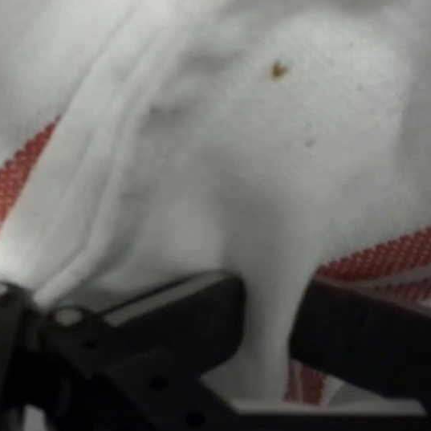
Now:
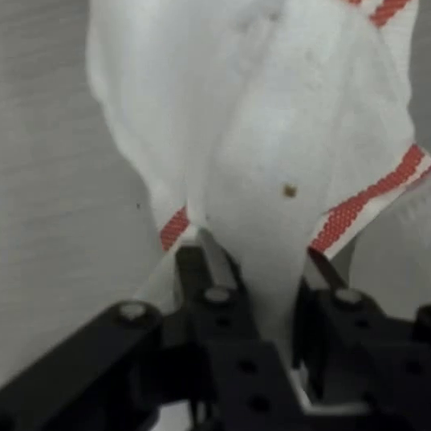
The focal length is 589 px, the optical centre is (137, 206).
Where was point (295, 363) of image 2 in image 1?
on the gripper
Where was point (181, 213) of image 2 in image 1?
moved
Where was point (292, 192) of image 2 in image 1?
moved
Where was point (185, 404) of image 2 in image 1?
on the gripper
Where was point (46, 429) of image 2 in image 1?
on the gripper
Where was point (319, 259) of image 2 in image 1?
on the gripper
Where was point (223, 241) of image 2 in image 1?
moved
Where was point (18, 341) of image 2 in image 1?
out of view
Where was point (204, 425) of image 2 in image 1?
on the gripper
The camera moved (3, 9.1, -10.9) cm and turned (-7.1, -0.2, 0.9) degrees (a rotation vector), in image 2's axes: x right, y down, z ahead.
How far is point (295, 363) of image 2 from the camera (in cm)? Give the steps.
In image 1: it moves with the camera, so can't triangulate
Estimated depth ≈ 14.5 cm
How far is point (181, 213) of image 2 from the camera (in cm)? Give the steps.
In image 1: it moved, so can't triangulate
Estimated depth ≈ 16.9 cm
